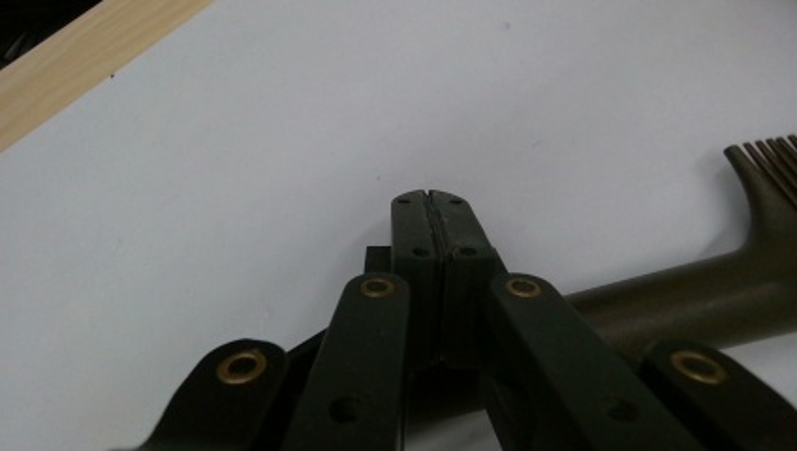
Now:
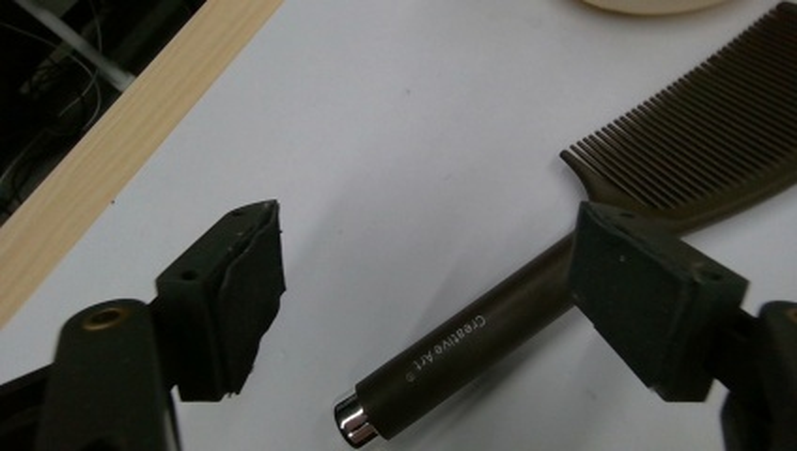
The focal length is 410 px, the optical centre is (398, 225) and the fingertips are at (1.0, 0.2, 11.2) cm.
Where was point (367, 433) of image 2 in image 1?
out of view
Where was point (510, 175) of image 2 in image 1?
[635, 161]
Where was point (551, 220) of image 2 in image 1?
[684, 230]
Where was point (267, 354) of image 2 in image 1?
[251, 311]
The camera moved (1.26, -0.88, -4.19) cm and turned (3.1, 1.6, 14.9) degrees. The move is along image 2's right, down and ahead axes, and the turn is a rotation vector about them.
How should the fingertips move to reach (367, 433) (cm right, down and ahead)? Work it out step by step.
Same point in image 1: out of view, so can't triangulate
Estimated depth ≈ 11.3 cm
Right of the camera = (x − centre x) × depth / focal length = (367 − 398) × 11.3 / 410 = -0.9 cm
Down from the camera = (y − centre y) × depth / focal length = (433 − 225) × 11.3 / 410 = 5.7 cm
Offset = (right, down, depth) − fingertips = (-0.9, 5.7, 11.3) − (1.0, 0.2, 11.2) = (-1.9, 5.5, 0.1) cm
Between the fingers? no
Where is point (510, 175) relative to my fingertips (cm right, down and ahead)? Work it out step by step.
Same point in image 1: (635, 161)
Lens distortion: small
Without the rotation = (635, 161) rotated by (-3.1, -1.6, -14.9) degrees = (597, 128)
Parallax in x = 597 − 510 = 87 px
Pixels from centre = 597 − 398 = 199 px
Depth = (focal length × move right − pixels from centre × move ahead) / parallax = (410 × 1.26 − 199 × (-4.19)) / 87 = (516.6 − (-833.81)) / 87 = 1350.41 / 87 = 15.5 cm
Right of the camera = (x − centre x) × depth / focal length = (510 − 398) × 15.5 / 410 = 4.2 cm
Down from the camera = (y − centre y) × depth / focal length = (175 − 225) × 15.5 / 410 = -1.9 cm
Offset = (right, down, depth) − fingertips = (4.2, -1.9, 15.5) − (1.0, 0.2, 11.2) = (3.2, -2.1, 4.3) cm
Between the fingers? no
